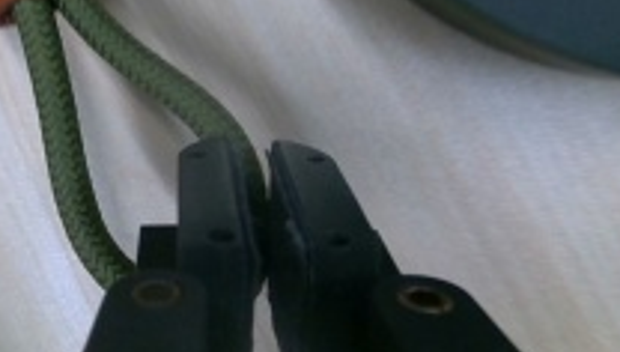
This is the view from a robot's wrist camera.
**Report the depth value at the spot at 359,240. Answer in inches.**
3.1in

**Report the depth value at the spot at 225,234. Answer in inches.**
3.1in

**Report the depth value at the spot at 284,153. Answer in inches.**
3.9in

**Report the depth value at the spot at 242,43. Answer in inches.**
4.9in

**Report the depth value at the spot at 317,189. Answer in inches.**
3.5in

**Report the depth value at the spot at 171,40. Answer in inches.**
4.9in

